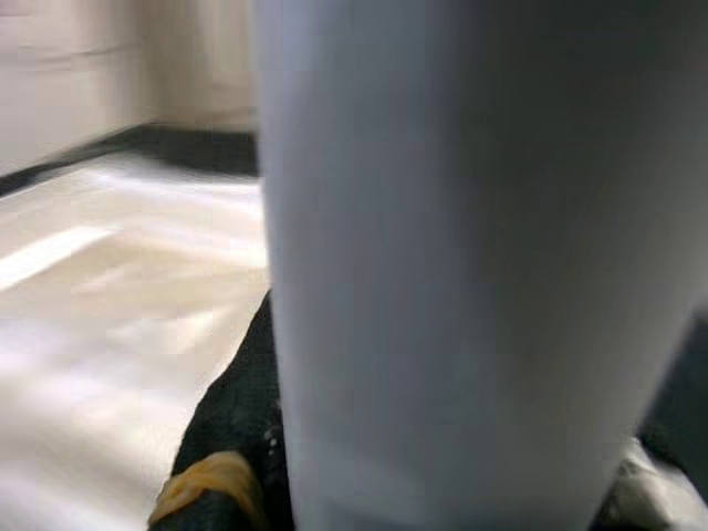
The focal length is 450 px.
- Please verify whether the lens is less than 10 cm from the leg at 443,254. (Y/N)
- Y
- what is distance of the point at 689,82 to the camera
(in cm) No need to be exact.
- 4 cm
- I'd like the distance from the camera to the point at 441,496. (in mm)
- 64 mm
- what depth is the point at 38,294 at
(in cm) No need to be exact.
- 35 cm
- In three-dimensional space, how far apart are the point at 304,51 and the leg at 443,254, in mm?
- 25 mm
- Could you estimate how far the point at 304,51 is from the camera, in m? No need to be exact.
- 0.05 m
